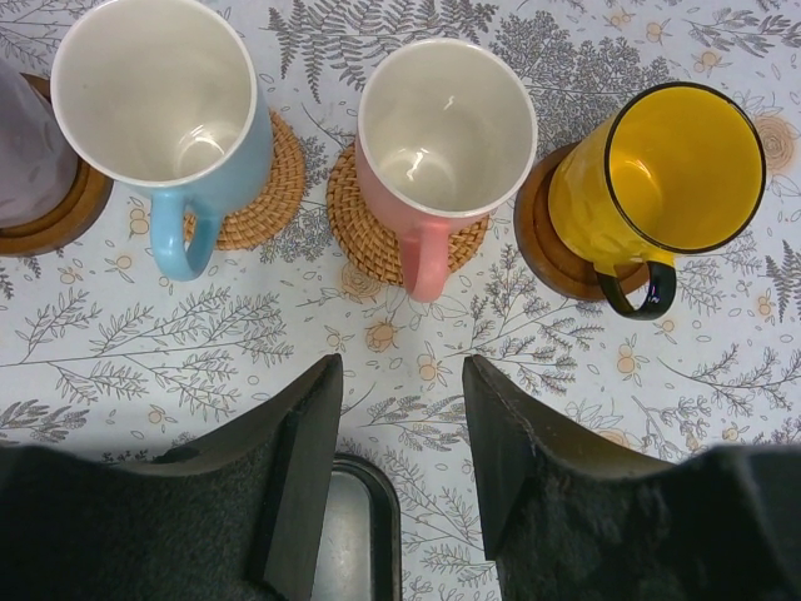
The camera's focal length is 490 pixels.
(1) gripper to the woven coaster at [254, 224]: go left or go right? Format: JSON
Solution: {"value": "left"}
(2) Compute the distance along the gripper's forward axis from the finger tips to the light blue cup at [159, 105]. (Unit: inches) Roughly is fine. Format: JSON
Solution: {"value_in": 7}
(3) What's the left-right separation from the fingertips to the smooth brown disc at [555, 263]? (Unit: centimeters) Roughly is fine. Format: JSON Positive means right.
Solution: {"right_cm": 10}
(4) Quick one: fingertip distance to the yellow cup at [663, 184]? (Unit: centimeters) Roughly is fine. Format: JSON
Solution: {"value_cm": 26}
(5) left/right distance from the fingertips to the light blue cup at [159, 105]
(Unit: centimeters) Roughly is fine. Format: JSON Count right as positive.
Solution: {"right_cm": -13}
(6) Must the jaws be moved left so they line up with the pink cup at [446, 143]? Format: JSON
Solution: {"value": false}
